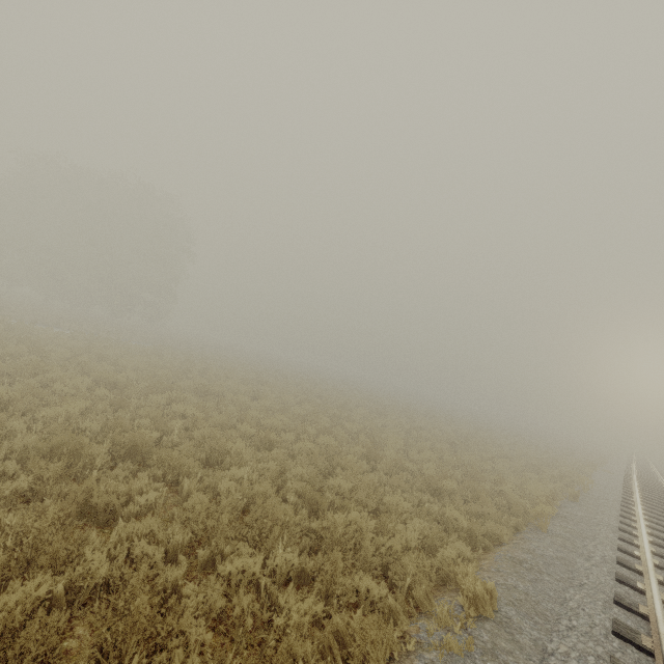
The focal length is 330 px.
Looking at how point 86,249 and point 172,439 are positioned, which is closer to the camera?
point 172,439

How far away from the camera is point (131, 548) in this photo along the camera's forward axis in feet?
13.9

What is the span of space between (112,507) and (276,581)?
2.74 metres

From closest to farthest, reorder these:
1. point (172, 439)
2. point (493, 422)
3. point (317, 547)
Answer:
1. point (317, 547)
2. point (172, 439)
3. point (493, 422)

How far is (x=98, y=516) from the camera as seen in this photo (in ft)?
15.7

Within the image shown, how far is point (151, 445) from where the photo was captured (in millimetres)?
7301

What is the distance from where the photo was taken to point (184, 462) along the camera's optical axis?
21.0 feet

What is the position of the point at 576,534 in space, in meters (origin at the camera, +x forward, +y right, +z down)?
(8.21, 6.04, 5.02)

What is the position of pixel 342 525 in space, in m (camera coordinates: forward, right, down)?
(5.41, 0.18, 3.15)

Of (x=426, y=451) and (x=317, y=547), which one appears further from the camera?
(x=426, y=451)

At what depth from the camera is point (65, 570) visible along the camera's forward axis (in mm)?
3416

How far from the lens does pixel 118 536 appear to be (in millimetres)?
4426

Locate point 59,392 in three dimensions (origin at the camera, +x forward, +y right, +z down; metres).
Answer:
(8.95, -7.34, 1.64)

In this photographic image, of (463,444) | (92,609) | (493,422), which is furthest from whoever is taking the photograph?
(493,422)

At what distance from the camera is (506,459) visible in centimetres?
1669

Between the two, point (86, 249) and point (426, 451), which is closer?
point (426, 451)

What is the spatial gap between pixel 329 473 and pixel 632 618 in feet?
20.2

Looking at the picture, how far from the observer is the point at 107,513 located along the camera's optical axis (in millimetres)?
4773
